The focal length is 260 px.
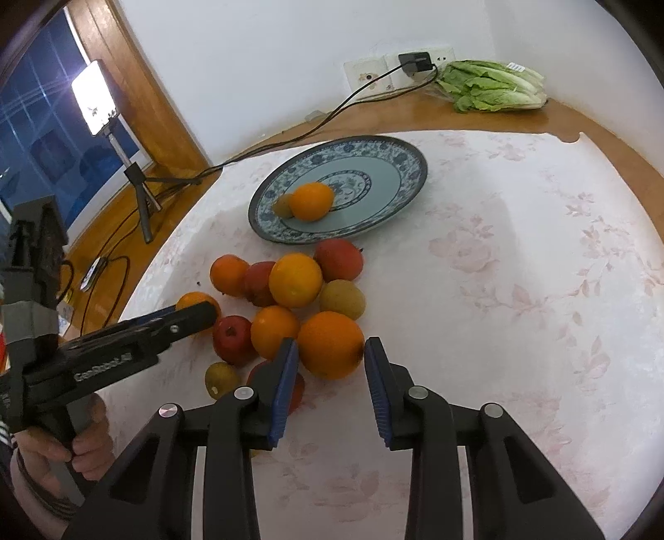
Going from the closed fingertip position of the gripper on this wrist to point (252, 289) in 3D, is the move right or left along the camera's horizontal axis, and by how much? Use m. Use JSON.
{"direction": "left", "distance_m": 0.056}

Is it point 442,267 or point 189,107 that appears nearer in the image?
point 442,267

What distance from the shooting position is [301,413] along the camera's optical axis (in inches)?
5.09

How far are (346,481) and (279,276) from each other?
0.390ft

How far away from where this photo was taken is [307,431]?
0.122 m

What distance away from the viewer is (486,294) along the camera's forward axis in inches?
5.34

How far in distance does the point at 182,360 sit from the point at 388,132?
14.23 inches

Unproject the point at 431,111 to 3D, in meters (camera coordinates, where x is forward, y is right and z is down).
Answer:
(0.323, 0.154, -0.265)

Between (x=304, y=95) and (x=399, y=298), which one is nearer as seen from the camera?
(x=399, y=298)

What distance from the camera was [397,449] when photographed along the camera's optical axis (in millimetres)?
65

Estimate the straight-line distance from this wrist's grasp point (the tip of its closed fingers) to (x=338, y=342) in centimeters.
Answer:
1.3

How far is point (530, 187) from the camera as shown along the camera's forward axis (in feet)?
0.551

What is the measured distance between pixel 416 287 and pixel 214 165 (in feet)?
1.623

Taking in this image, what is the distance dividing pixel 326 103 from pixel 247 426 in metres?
0.539

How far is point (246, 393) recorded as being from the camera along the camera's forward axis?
7.4 centimetres

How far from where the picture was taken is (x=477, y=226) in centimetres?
16.6

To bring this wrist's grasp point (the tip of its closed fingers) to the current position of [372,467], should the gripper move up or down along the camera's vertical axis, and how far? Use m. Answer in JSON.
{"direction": "down", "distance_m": 0.058}

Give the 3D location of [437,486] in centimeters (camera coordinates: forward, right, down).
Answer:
(4.0, 2.3, 4.7)

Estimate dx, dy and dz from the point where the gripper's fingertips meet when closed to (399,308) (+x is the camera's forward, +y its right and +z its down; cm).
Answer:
(2.1, 3.8, -1.9)

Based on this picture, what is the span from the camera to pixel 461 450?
0.306 ft

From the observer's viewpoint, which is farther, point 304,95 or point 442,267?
point 304,95

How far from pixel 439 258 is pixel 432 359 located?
0.069 meters

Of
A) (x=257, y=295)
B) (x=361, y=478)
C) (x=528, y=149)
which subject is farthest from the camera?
(x=528, y=149)

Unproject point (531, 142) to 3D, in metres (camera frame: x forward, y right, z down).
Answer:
(0.203, 0.234, -0.161)

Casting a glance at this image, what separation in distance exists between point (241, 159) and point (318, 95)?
0.202 meters

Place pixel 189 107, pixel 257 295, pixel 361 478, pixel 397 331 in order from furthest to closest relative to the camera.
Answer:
pixel 189 107 > pixel 257 295 > pixel 397 331 > pixel 361 478

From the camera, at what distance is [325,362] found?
118 millimetres
